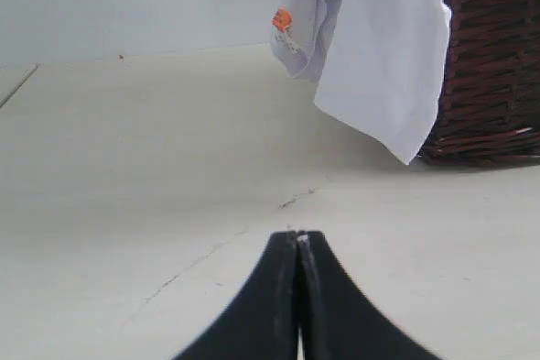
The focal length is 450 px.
Report the small orange tag at <281, 20>'s offset above or below the gripper's aim line in the tool frame. [cm] A rough figure will do. Just the number. Use signs: + is down.
-3
left or right of the gripper, the small orange tag at <281, 20>?
left
How far laterally do the gripper fingers have to travel to be aligned with the basket at <513, 98>, in cm? A rough figure will do. Just the number. Positive means left.
-17
